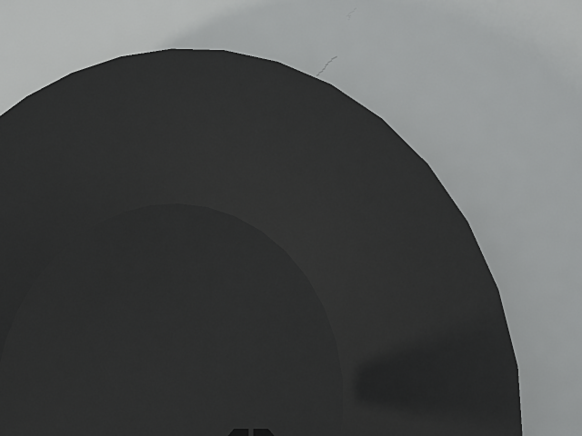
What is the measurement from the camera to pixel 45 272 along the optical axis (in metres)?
0.178

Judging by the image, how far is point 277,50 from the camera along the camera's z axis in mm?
176

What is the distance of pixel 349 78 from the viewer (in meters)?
0.168

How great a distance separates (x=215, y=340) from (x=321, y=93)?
0.066 metres

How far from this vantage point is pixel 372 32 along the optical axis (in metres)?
0.169

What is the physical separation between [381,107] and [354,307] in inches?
2.05

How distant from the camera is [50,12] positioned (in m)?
0.204

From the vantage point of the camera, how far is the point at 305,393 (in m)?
0.150

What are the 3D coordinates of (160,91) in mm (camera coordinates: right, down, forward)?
(-34, -33, 166)

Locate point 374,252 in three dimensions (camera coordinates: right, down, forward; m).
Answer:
(0.019, 0.008, 0.144)

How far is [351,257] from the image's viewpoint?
0.485ft

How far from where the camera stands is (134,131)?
0.170 meters

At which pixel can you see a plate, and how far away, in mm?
[193, 269], 165 mm

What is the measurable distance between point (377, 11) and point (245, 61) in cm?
4.0
